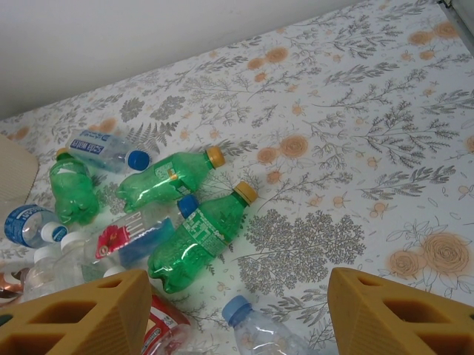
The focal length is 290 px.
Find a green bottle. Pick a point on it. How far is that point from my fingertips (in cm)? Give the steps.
Where the fingertips would meet: at (239, 283), depth ≈ 9.4 cm
Green bottle: at (211, 228), depth ≈ 34.1 cm
Ahead = object depth - fingertip depth = 34.1 - 9.4 = 24.7 cm
Right of the fingertips ≈ -3.1 cm
Down from the fingertips ≈ 2.7 cm
Straight-line distance = √(ahead² + right² + down²) = √(24.7² + (-3.1)² + 2.7²) = 25.0 cm
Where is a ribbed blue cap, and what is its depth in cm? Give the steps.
Position in the image: (188, 203)
Opposite edges: (180, 211), (196, 198)
Size in the image = √((196 - 180)² + (211 - 198)²) = 21 px
Physical size ≈ 2.6 cm
Distance from the camera = focal length · physical size / size in the image = 290 · 2.6 / 21 = 35.9 cm
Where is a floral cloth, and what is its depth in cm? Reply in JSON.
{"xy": [339, 111], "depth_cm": 42.4}
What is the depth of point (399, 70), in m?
0.424
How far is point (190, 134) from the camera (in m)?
0.501
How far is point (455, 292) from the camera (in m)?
0.284
